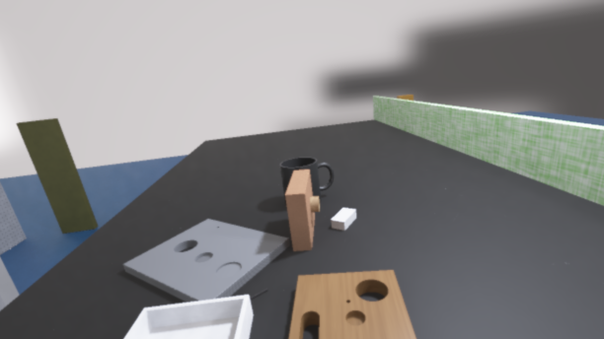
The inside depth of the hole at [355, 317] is 0.007 m.
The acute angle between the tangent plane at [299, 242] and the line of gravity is 0 degrees.
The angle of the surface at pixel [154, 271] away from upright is 90 degrees.
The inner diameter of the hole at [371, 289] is 0.040 m.
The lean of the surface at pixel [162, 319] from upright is 0 degrees.
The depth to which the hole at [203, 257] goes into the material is 0.006 m.
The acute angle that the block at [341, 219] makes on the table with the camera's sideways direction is 58 degrees.
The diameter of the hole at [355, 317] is 0.022 m.
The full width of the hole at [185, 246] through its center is 0.041 m.
